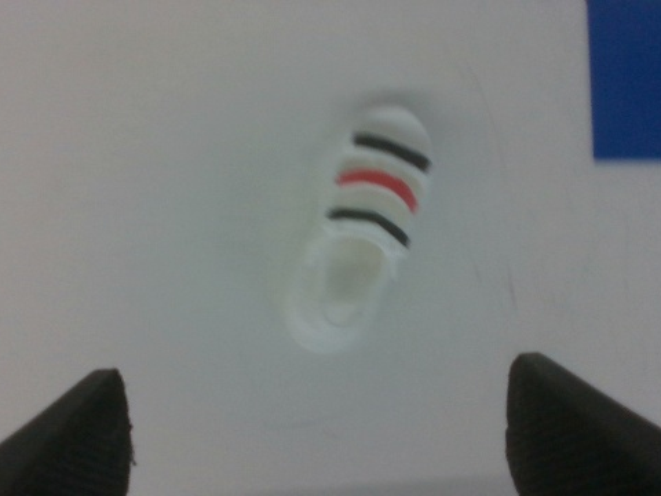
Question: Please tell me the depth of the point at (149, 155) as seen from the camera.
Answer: 0.312 metres

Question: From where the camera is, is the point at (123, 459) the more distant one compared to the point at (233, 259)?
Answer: no

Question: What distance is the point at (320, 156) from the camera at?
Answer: 0.321 metres

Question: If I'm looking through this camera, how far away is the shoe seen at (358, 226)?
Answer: 0.307 metres

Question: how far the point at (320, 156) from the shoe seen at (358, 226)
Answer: 0.044 metres

